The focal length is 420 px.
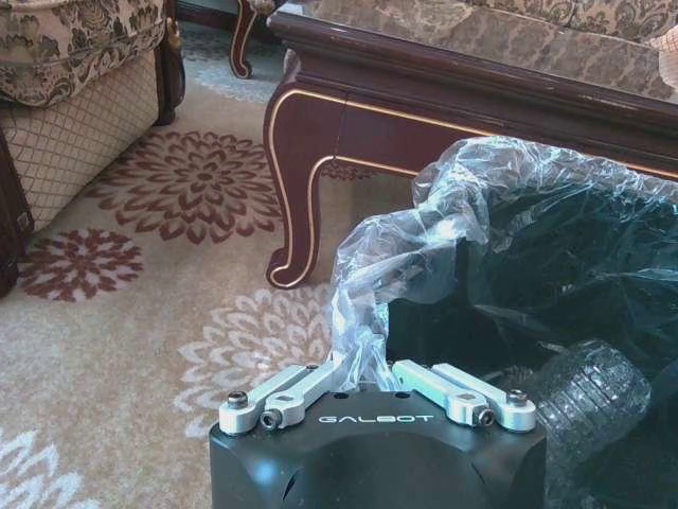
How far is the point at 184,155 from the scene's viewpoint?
3.930ft

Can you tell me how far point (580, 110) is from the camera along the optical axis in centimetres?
59.1

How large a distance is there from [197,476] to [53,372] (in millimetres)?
280

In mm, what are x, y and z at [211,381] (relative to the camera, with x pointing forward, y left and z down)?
(671, 207, 194)

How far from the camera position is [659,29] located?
195.4cm

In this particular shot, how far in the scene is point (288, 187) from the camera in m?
0.72

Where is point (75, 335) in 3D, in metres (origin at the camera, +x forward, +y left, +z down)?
(0.685, 0.437, 0.124)

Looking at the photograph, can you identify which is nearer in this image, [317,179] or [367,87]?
[367,87]

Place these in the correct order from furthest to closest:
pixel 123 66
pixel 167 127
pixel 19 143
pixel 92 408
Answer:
pixel 167 127, pixel 123 66, pixel 19 143, pixel 92 408

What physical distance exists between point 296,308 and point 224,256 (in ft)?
0.68

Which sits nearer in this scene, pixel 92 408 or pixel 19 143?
pixel 92 408

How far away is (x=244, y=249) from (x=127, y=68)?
20.55 inches

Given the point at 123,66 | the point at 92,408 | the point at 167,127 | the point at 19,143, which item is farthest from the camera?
the point at 167,127

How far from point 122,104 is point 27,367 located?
0.66m

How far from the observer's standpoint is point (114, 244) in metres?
0.87

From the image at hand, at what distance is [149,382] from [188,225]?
0.42m

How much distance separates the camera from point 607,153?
64.7 centimetres

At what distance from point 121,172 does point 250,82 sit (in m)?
0.92

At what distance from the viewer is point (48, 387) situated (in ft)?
2.00

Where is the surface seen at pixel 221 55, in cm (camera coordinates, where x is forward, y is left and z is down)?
(198.6, 56.5, -98.1)

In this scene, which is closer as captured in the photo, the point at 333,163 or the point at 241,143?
the point at 333,163

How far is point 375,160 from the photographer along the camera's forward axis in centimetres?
67.7

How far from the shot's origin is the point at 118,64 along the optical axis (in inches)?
33.20
